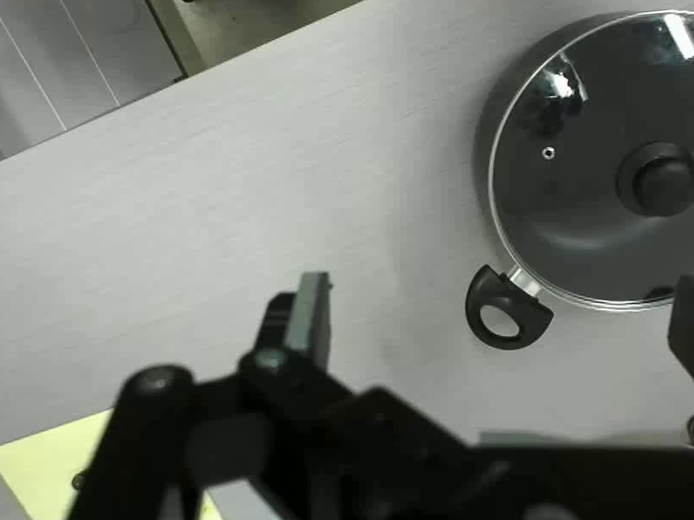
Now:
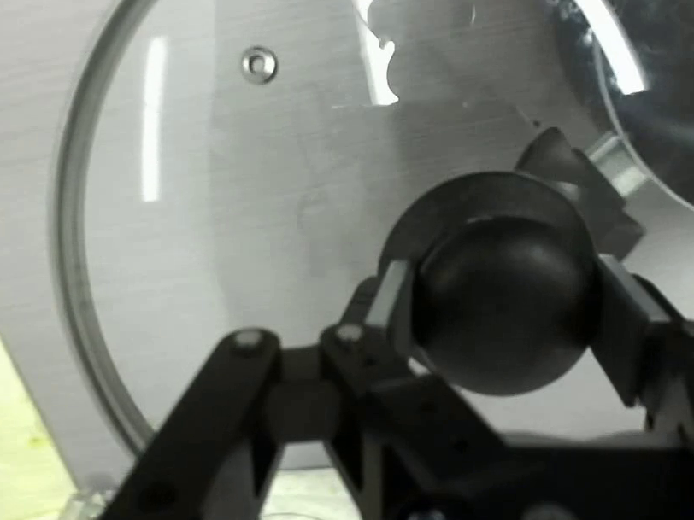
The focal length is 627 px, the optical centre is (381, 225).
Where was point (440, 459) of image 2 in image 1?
on the gripper
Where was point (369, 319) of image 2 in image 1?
on the gripper
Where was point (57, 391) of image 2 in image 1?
hidden
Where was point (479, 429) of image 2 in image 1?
on the gripper
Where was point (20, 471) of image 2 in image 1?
out of view
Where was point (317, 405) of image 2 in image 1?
on the gripper
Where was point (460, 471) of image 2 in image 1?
on the gripper
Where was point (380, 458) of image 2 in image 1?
on the gripper
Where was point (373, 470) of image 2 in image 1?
on the gripper
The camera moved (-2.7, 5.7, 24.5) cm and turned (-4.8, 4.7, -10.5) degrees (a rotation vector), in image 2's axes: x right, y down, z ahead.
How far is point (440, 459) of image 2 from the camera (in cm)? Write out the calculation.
In image 1: it moves with the camera, so can't triangulate
Estimated depth ≈ 8.6 cm
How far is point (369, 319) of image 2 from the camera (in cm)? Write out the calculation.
In image 1: it moves with the camera, so can't triangulate
Estimated depth ≈ 13.1 cm
